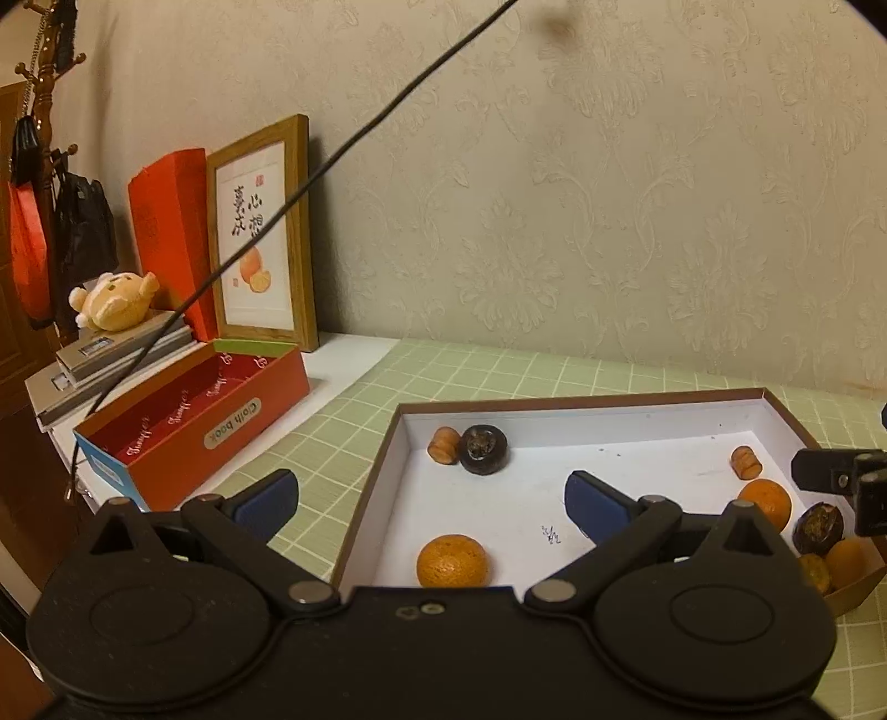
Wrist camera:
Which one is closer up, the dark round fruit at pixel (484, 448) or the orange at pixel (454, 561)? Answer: orange
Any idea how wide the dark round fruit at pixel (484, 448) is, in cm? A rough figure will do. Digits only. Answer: 4
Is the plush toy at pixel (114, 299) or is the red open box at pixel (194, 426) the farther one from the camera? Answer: plush toy
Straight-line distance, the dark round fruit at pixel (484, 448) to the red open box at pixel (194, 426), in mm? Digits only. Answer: 246
